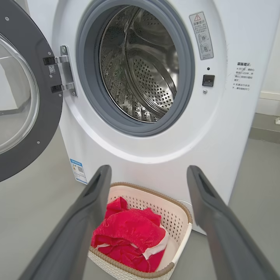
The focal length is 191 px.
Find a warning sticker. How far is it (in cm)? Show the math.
Location: (201, 34)
Opposite edges: (196, 13), (208, 58)
Apparent span = √((208 - 196)² + (58 - 13)²) = 47 px
Actual span ≈ 8.4 cm
Distance from the camera = focal length · actual span / apparent span = 191 · 8.4 / 47 = 34.1 cm
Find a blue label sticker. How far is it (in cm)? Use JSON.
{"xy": [77, 170], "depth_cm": 79.2}
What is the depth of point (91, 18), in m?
0.451
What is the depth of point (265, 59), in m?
0.312
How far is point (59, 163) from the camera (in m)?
1.016
